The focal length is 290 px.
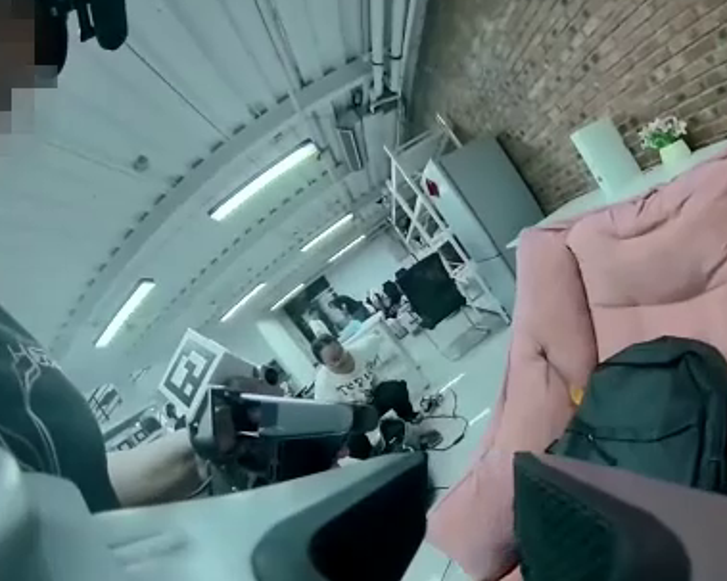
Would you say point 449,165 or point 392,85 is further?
point 392,85

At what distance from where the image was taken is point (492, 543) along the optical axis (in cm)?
33.2

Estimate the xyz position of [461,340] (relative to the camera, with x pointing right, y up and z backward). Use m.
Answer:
(1.023, -0.537, -2.938)

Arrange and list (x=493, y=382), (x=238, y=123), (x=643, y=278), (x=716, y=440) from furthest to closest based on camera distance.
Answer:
1. (x=238, y=123)
2. (x=493, y=382)
3. (x=643, y=278)
4. (x=716, y=440)

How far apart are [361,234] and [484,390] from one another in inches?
125.54

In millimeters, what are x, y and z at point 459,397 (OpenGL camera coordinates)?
(701, -833, -2045)

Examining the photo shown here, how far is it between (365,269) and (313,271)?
847 millimetres

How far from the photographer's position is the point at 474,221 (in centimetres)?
190.9

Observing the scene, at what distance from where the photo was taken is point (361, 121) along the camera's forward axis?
305.7 centimetres

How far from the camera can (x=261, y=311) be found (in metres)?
4.877

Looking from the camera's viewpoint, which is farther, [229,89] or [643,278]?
[229,89]

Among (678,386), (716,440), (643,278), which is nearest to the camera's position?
(716,440)

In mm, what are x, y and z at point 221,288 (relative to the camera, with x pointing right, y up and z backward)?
(-2323, 49, -4849)

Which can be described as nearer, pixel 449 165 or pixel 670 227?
pixel 670 227

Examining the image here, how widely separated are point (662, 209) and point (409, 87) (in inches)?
123.20

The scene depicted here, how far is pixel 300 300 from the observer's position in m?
4.785

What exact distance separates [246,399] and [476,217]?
6.486 ft

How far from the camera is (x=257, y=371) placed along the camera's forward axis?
0.302 metres

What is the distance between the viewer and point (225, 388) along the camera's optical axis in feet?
0.790

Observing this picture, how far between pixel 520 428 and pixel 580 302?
29.6 cm

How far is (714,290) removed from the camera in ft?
0.786

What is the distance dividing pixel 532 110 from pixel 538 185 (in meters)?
0.577

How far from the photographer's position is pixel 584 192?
4.583 feet
